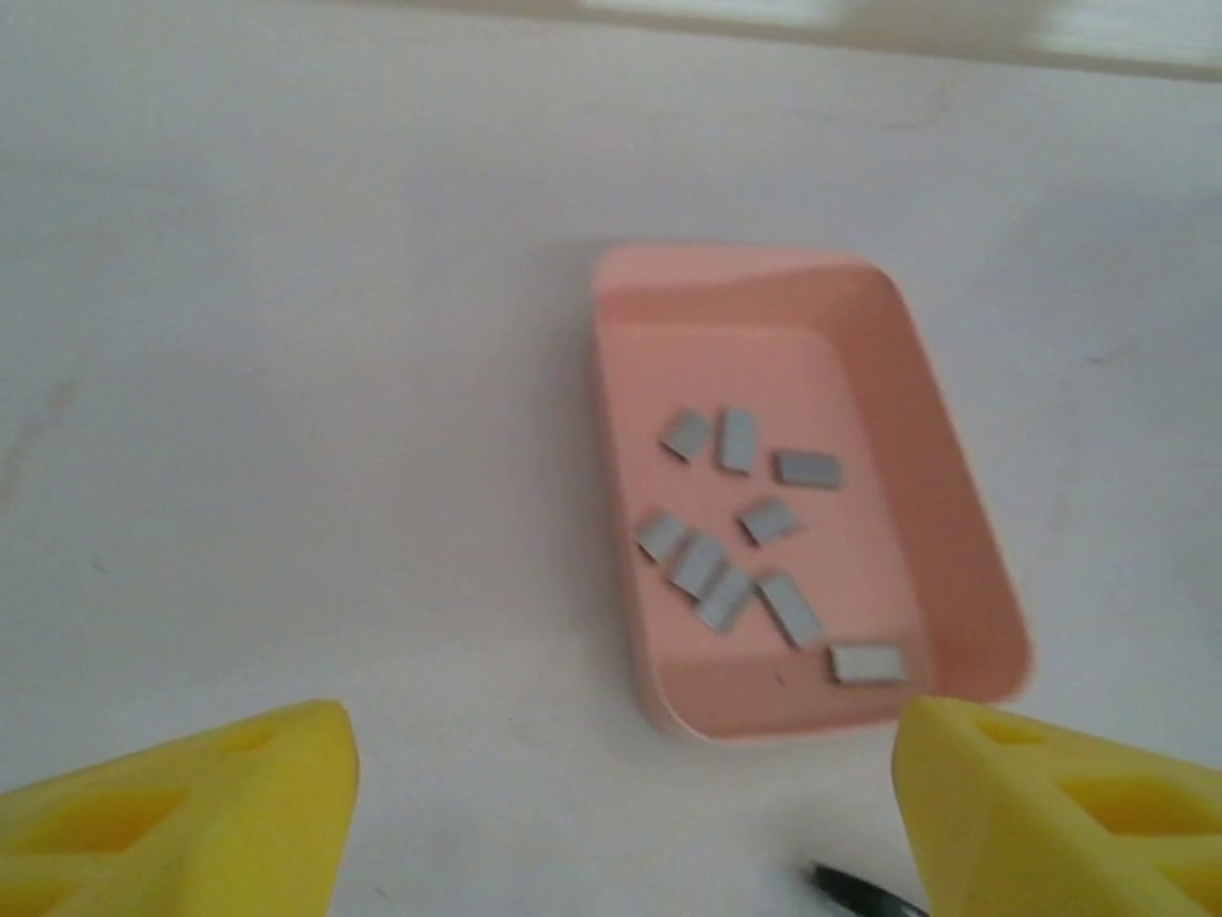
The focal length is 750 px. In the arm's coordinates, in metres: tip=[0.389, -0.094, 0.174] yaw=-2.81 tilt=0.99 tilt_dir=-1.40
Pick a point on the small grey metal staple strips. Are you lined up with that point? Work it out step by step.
Small grey metal staple strips: at (755, 520)
Going straight down, the gripper lands at: (508, 826)
Offset right in the image ~ 0.085 m
Offset up in the image ~ 0.104 m
Image right, in the arm's axes = (cos(yaw), sin(yaw)) = (cos(-2.81), sin(-2.81)) = (-0.946, -0.326)
Image up, in the arm's axes = (-sin(yaw), cos(yaw)) = (0.326, -0.946)
Move = offset right * image right + offset up * image up = 0.085 * (-0.946, -0.326) + 0.104 * (0.326, -0.946) = (-0.047, -0.126) m
Goal = tip + move = (0.389, -0.094) + (-0.047, -0.126) = (0.342, -0.220) m
Length of the move = sqrt((-0.047)**2 + (-0.126)**2) = 0.134 m
Lined up (within 0.02 m)? 0.134 >= 0.02, so no
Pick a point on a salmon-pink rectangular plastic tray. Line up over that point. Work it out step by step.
Salmon-pink rectangular plastic tray: at (749, 268)
Going straight down, the gripper lands at: (508, 826)
Offset right in the image ~ 0.081 m
Offset up in the image ~ 0.201 m
Image right, in the arm's axes = (cos(yaw), sin(yaw)) = (cos(-2.81), sin(-2.81)) = (-0.946, -0.326)
Image up, in the arm's axes = (-sin(yaw), cos(yaw)) = (0.326, -0.946)
Move = offset right * image right + offset up * image up = 0.081 * (-0.946, -0.326) + 0.201 * (0.326, -0.946) = (-0.011, -0.217) m
Goal = tip + move = (0.389, -0.094) + (-0.011, -0.217) = (0.378, -0.311) m
Length of the move = sqrt((-0.011)**2 + (-0.217)**2) = 0.217 m
Lined up already (within 0.02 m)? 0.217 >= 0.02, so no
